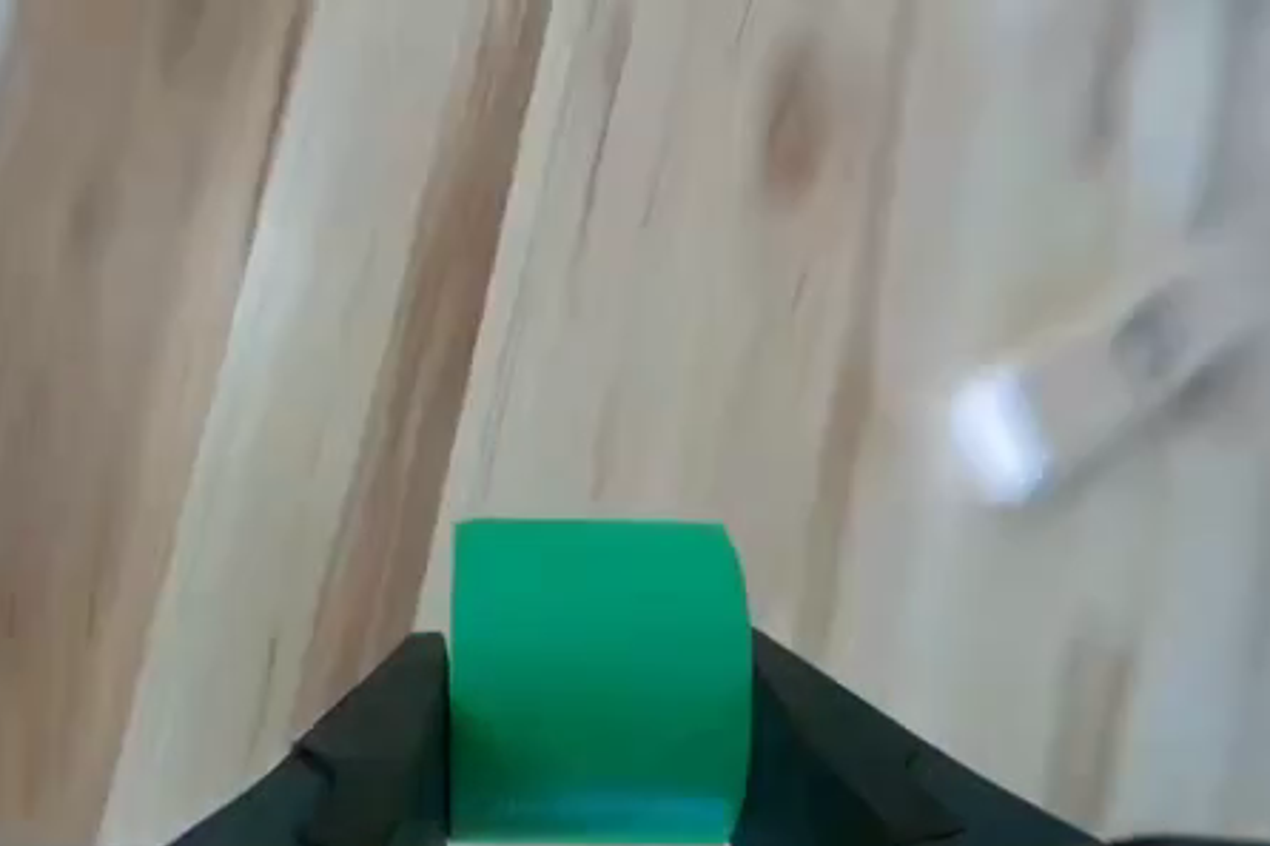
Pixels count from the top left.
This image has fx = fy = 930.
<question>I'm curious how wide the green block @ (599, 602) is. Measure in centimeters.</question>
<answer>3.0 cm</answer>
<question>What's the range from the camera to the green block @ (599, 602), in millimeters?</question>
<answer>95 mm</answer>
